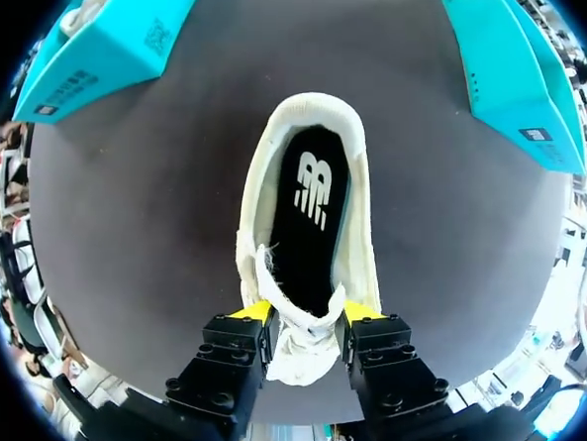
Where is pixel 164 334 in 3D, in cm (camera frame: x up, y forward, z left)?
(-17.3, 24.1, 20.2)

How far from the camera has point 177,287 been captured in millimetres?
224

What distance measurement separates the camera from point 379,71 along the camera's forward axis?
177 millimetres

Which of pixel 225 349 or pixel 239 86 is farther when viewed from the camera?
pixel 239 86

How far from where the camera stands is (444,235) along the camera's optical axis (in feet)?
0.707

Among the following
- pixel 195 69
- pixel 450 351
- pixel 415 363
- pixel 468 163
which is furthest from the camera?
pixel 450 351

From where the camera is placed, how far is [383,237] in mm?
214

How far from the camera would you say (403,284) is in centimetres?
22.7

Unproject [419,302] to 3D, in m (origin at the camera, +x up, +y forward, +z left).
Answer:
(-0.114, 0.234, -0.172)

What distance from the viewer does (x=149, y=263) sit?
0.218 meters

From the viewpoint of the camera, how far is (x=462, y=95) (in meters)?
0.177

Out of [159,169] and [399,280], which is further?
[399,280]

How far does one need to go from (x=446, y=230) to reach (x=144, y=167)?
1.250 ft

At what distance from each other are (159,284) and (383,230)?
284mm

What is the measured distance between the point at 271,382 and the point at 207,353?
0.282 m

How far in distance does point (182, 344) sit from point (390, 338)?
1.011 ft

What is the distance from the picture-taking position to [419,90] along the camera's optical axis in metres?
0.180
